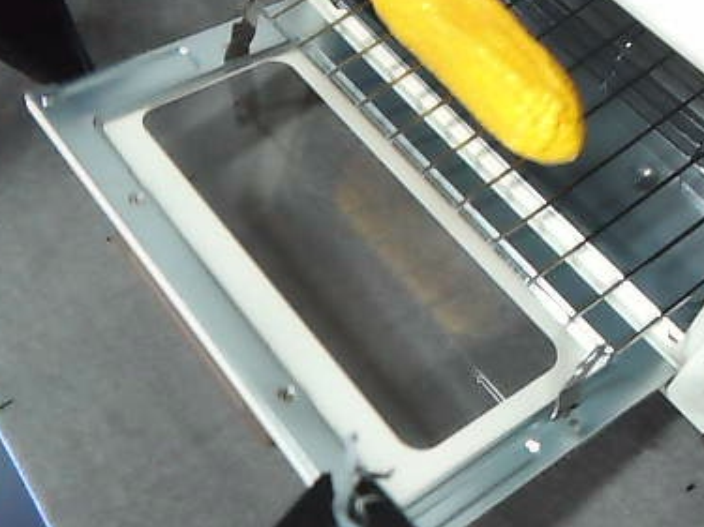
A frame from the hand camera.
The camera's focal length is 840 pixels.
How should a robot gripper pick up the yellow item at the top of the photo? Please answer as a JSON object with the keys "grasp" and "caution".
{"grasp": "Close the fingers across its narrow width, near the middle, and lift it upward.", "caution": "Avoid catching the fingers on the metal wires beneath it."}
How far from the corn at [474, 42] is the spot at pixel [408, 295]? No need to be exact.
Looks like 130 mm.
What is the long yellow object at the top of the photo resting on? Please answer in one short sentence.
The yellow object is resting on a wire rack.
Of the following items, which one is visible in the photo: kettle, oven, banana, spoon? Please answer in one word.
Oven
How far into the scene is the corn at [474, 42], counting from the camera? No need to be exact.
It's 361 mm away.
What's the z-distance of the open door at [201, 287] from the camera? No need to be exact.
Maybe 346 mm.
